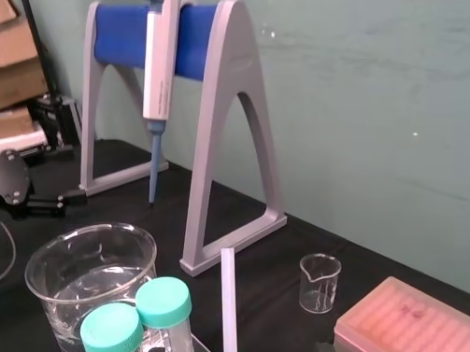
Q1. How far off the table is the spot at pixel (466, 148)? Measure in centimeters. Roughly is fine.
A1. About 6 cm.

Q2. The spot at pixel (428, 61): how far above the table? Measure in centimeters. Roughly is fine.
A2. About 17 cm.

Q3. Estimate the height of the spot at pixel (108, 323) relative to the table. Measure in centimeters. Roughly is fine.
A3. About 12 cm.

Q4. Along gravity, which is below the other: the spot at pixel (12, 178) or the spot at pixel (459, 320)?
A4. The spot at pixel (459, 320).

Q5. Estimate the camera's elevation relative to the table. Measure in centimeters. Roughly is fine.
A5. About 28 cm.

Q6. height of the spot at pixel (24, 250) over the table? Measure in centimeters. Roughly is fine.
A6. About 0 cm.

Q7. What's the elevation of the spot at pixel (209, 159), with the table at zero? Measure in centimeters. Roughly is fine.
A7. About 13 cm.

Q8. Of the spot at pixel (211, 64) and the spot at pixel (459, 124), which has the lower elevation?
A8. The spot at pixel (459, 124).

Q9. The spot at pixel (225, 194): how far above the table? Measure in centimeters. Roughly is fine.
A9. About 0 cm.

